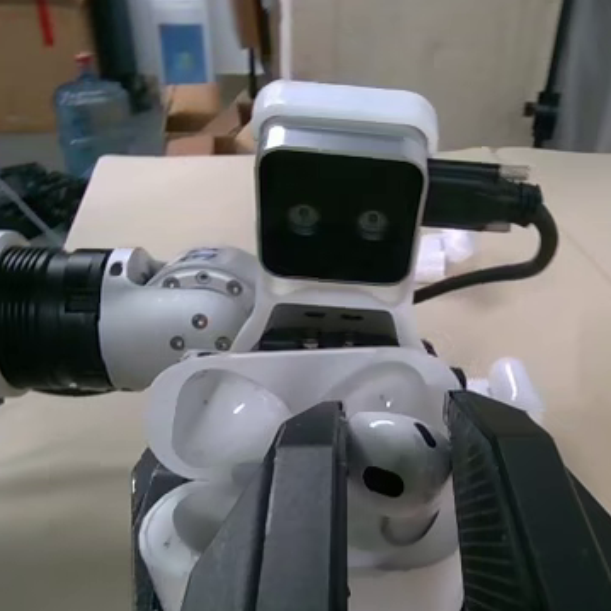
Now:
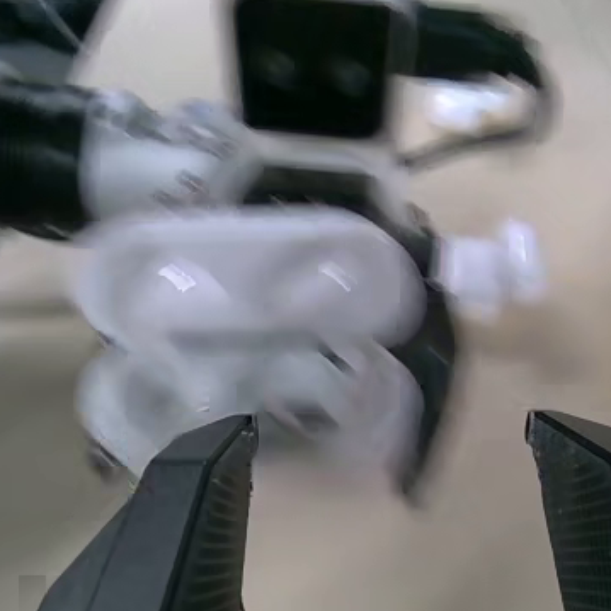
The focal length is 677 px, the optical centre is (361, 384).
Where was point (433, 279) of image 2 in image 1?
hidden
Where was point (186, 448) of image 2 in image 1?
on the gripper
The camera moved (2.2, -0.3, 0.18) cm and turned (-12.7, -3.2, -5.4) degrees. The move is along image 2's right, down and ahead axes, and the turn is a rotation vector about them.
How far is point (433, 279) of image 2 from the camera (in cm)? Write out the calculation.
In image 1: hidden, so can't triangulate
Depth ≈ 19.1 cm
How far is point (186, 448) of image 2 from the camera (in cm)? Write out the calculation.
In image 1: it moves with the camera, so can't triangulate
Depth ≈ 9.0 cm
